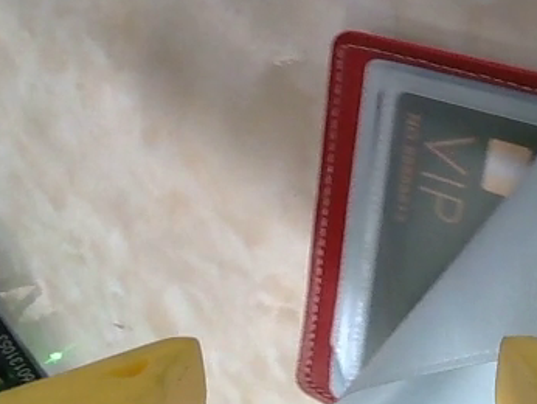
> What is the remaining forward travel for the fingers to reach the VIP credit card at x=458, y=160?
Estimated 0.051 metres.
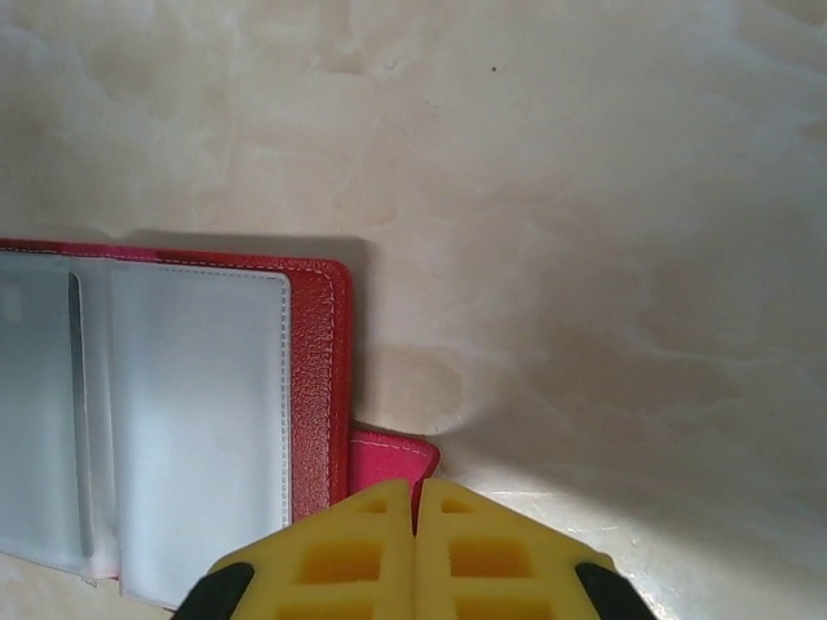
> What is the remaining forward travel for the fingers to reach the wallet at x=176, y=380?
Estimated 0.044 metres.
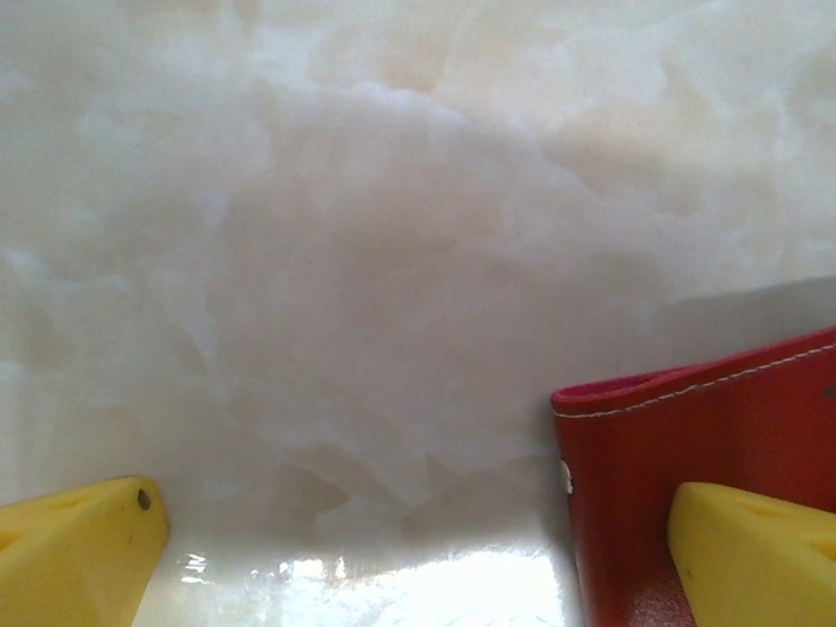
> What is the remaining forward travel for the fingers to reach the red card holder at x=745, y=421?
Estimated 0.008 metres.
